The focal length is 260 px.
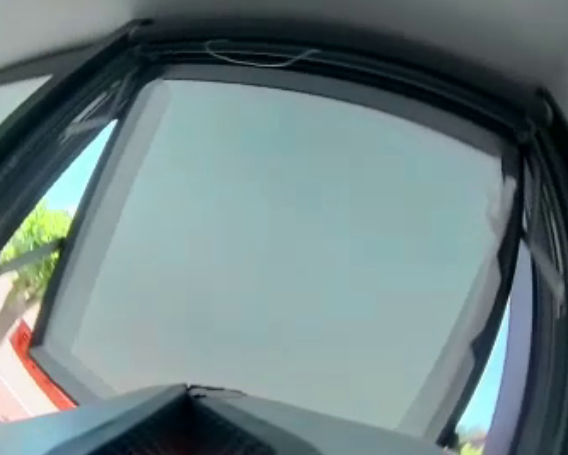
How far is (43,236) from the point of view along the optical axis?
1.243 ft

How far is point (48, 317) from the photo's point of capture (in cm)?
39.2

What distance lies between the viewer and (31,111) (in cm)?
29.6

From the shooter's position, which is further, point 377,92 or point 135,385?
point 377,92

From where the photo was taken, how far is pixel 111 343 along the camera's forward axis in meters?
0.391

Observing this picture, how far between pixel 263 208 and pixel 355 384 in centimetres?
32.3

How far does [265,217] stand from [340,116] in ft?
0.796

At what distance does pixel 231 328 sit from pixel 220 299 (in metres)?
0.052

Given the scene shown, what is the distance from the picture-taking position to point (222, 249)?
440mm

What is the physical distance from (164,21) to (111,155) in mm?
379

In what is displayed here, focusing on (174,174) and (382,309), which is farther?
(174,174)

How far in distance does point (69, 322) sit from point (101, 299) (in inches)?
4.38

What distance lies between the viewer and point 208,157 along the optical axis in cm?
48.8

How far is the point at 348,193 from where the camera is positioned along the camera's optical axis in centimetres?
46.1

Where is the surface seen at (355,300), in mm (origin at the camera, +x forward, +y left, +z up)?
(414, -116, -111)

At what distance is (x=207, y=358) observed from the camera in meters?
0.389

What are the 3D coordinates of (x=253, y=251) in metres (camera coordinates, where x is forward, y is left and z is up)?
(0.438, 0.050, -0.040)

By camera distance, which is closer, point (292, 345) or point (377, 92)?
point (292, 345)

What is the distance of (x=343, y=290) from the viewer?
1.373 feet

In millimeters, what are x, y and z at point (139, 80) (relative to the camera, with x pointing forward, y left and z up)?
(501, 307, 357)

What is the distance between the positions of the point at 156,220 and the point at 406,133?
0.501m
